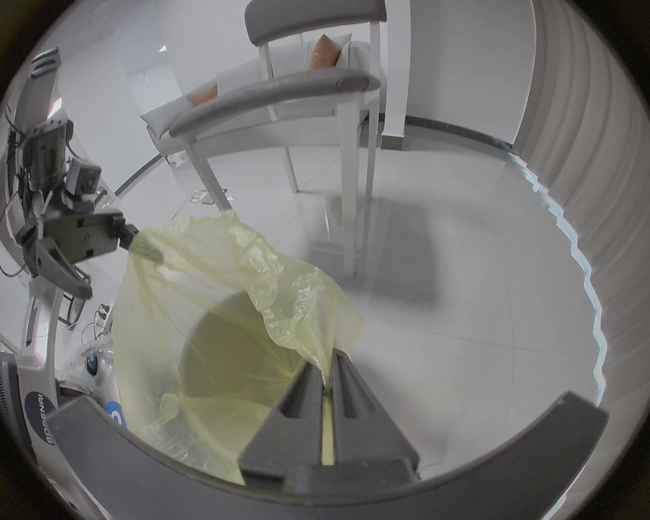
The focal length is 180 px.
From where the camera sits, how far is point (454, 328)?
37.0cm

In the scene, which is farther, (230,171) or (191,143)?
(230,171)

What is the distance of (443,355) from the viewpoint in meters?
0.34

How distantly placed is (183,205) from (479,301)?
148.4 cm

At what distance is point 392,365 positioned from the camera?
350 millimetres

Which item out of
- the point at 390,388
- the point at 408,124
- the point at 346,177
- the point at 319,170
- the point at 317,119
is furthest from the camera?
the point at 408,124

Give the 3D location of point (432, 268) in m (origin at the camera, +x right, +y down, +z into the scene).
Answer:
(0.322, 0.023, 0.475)

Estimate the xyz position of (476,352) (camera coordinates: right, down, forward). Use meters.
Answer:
(0.383, 0.232, 0.322)

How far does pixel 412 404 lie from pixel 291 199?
811 mm

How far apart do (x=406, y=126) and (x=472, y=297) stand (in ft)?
5.25

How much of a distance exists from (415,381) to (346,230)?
37.2 cm

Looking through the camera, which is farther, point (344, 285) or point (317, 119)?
point (344, 285)

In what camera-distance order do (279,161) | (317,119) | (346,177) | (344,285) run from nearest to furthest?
1. (317,119)
2. (346,177)
3. (344,285)
4. (279,161)

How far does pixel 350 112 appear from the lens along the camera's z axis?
0.17m

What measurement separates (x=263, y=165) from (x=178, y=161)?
1584mm

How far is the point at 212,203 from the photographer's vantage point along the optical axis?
0.84 meters

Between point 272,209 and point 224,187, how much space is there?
483 millimetres

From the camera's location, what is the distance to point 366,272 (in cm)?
49.5

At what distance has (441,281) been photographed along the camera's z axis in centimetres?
44.8

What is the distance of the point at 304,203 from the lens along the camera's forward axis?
71.5 cm

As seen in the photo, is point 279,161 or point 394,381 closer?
point 394,381

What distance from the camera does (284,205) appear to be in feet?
2.38

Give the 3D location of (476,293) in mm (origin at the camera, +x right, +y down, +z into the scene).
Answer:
(446, 95, 409)
